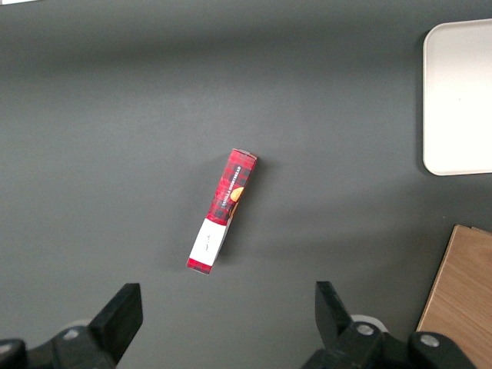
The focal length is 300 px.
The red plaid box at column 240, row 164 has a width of 0.038m.
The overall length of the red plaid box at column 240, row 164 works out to 0.217m.
